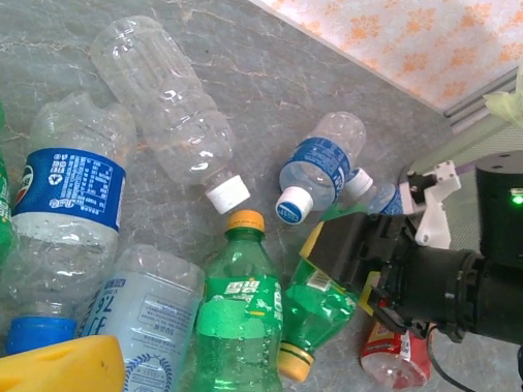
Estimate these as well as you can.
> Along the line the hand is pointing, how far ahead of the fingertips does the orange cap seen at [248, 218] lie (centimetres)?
21.6
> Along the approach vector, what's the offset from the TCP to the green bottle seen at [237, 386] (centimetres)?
11.1
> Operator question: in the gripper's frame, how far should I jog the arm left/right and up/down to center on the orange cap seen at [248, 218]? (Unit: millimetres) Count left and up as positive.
56, -80
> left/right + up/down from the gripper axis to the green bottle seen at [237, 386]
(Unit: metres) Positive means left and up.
0.051, -0.144
